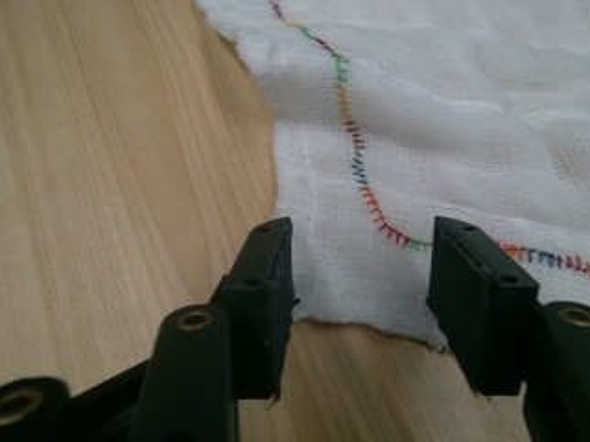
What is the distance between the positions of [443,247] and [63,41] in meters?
0.155

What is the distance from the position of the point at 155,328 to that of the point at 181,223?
3.1 centimetres

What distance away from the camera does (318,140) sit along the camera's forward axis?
0.130 m

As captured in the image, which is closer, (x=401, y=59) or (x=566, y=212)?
(x=566, y=212)

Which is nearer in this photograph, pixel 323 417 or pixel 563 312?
pixel 563 312

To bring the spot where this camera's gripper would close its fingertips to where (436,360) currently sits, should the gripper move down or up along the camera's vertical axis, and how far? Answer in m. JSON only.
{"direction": "down", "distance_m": 0.031}

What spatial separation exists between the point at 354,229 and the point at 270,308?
0.037 metres

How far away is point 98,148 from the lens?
0.440 feet

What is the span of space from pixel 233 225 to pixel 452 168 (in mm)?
66

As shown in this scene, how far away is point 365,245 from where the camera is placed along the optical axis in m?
0.097

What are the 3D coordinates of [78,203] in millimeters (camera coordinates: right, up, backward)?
(-64, 5, -125)

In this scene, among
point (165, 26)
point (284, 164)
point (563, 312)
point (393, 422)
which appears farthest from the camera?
point (165, 26)

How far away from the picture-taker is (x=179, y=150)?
13.4 centimetres

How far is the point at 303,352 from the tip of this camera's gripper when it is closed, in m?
0.033

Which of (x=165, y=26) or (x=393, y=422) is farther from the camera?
(x=165, y=26)

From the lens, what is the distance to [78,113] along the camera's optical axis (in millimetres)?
140

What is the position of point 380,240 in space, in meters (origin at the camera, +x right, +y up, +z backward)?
(0.021, -0.005, -0.097)

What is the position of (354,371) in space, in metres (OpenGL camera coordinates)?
(0.016, -0.039, -0.104)

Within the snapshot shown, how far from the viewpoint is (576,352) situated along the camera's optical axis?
54mm

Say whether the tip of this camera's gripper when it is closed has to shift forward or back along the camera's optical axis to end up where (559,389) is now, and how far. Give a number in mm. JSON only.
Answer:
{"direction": "back", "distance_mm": 57}

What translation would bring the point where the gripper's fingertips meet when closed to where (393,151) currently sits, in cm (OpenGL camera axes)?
(1.0, 2.7, -0.3)

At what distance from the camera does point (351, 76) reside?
11.5 cm

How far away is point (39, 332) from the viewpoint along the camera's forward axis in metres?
0.109

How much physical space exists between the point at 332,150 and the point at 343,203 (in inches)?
1.16

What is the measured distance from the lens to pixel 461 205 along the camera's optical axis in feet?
0.344

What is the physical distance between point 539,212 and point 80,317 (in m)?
0.127

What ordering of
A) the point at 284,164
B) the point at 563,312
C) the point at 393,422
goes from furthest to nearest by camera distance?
the point at 284,164 → the point at 393,422 → the point at 563,312
